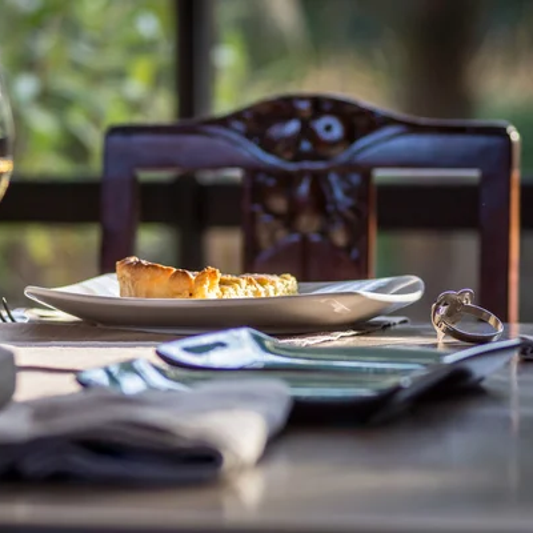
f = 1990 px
**Question:** Depth reading at the silver napkin ring at (455, 315), in m? A rough figure will do.
**Answer:** Approximately 1.4 m

**Question:** Tell me the distance from the viewpoint to the gray cloth napkin at (139, 435). Answer in m. A rough figure will do.
**Answer:** Approximately 1.0 m

**Question:** Is the camera closer to the white plate at (232, 311) than to the wooden chair at (321, 183)?
**Answer:** Yes

**Question:** The spot at pixel (116, 447) vs the spot at pixel (501, 201), which is nearer the lens?
**Answer:** The spot at pixel (116, 447)

**Question:** Depth of the spot at pixel (317, 229) from the viewer, in m? A rough figure will do.
**Answer:** Approximately 2.0 m

**Question:** What's the distance to the spot at pixel (344, 145) from the camera position, in m? A rough figure will do.
**Answer:** Approximately 2.0 m

**Question:** Can you estimate how far the white plate at (232, 311) is from the gray cloth napkin at (139, 435), in m? A rough figure will do.
**Answer:** Approximately 0.4 m

